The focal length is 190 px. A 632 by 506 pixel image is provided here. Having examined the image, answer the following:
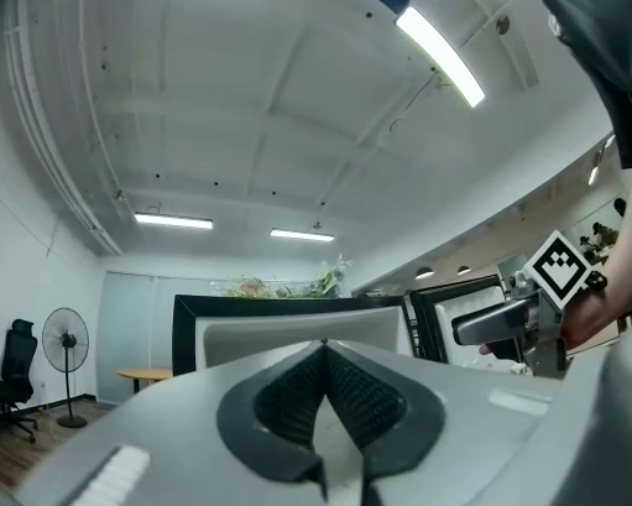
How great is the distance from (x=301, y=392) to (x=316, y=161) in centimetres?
359.7

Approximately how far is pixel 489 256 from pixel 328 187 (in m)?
4.182

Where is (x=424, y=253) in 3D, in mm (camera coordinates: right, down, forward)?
(2456, -4, 3824)

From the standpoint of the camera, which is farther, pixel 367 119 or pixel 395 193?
pixel 395 193

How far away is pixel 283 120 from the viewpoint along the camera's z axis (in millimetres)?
2447

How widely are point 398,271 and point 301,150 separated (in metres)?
3.707

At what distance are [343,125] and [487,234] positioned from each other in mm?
3891

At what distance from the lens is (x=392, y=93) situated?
2.124 meters

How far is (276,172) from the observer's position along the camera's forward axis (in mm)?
3326

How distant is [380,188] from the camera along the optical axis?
13.025 ft

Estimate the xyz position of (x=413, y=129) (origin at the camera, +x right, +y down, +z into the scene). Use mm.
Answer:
(1631, -2127, 2599)

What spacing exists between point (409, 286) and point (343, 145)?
4543 millimetres

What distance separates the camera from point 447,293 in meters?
0.373

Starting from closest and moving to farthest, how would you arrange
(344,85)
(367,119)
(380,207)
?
(344,85)
(367,119)
(380,207)

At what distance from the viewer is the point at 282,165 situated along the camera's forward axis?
125.75 inches

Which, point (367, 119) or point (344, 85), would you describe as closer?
point (344, 85)

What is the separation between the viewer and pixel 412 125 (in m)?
2.531

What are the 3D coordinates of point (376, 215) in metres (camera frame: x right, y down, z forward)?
(1.646, -1.022, 4.879)

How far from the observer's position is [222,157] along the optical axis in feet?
9.232

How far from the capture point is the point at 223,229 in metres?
4.451

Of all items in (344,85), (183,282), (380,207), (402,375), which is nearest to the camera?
(402,375)

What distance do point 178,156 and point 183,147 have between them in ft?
0.684

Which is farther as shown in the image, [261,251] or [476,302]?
[261,251]
